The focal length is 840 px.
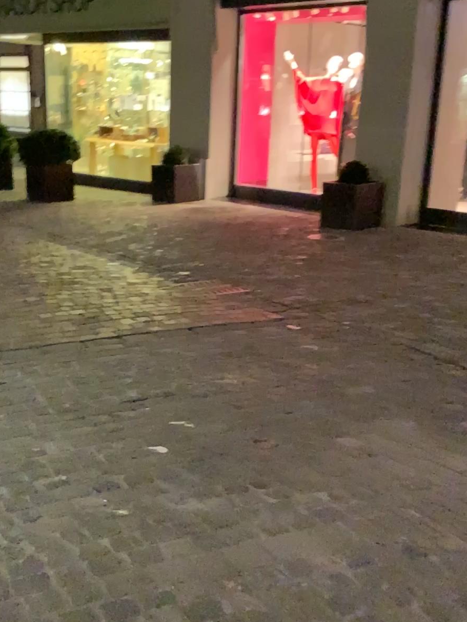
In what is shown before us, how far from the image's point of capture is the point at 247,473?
2982 millimetres

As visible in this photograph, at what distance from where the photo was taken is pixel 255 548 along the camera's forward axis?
2.46m

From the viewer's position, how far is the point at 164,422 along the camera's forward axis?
3.44 metres

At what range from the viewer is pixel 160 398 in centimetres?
372

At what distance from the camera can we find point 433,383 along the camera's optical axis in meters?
4.16

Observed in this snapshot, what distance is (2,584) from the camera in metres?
2.24

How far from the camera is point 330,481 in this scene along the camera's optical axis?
116 inches

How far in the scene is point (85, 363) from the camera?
13.7 ft

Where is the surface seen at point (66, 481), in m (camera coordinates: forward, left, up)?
(2.86, 0.58, -0.59)

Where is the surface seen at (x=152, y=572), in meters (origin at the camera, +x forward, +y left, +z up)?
(2.32, 0.23, -0.74)

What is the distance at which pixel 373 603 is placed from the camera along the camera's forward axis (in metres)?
2.20
